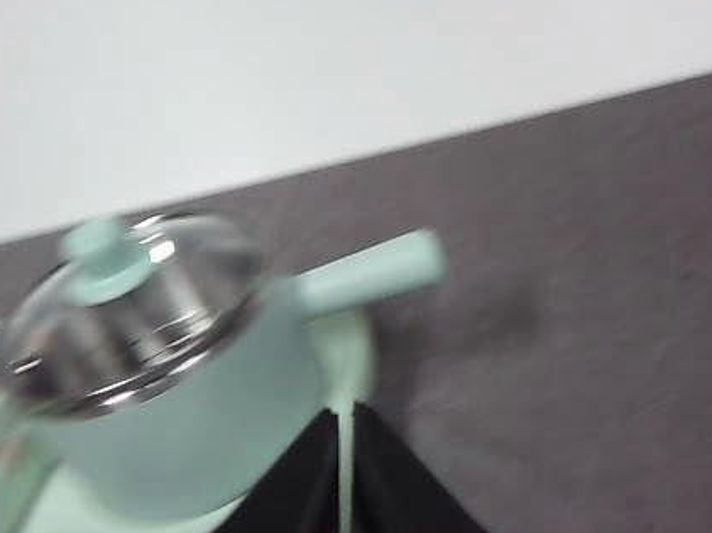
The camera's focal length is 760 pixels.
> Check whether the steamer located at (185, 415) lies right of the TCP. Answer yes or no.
no
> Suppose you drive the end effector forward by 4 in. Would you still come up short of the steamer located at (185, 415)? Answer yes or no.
yes
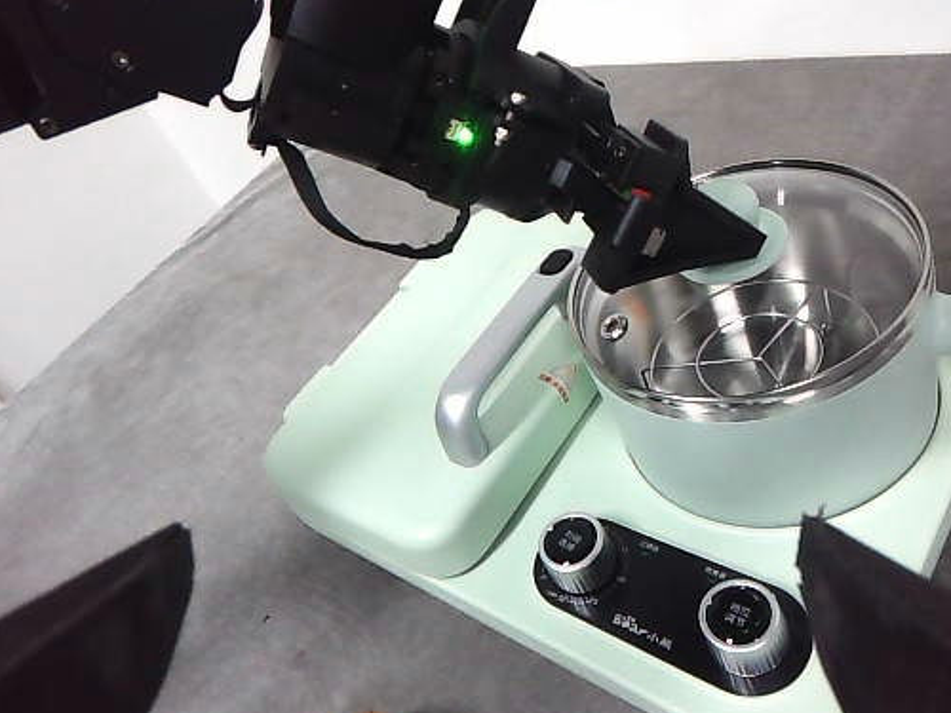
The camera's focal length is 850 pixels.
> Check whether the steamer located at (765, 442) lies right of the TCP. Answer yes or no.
yes
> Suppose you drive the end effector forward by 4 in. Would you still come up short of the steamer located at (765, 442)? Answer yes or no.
yes
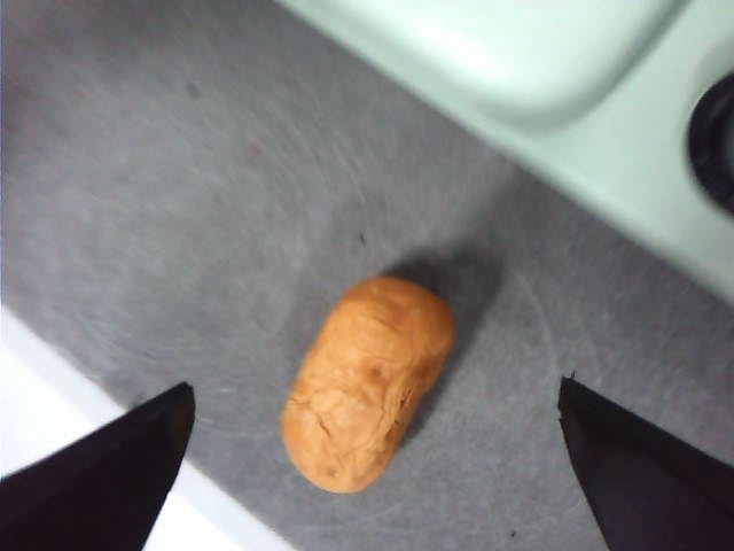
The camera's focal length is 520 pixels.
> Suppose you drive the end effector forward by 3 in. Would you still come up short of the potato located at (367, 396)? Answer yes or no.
no
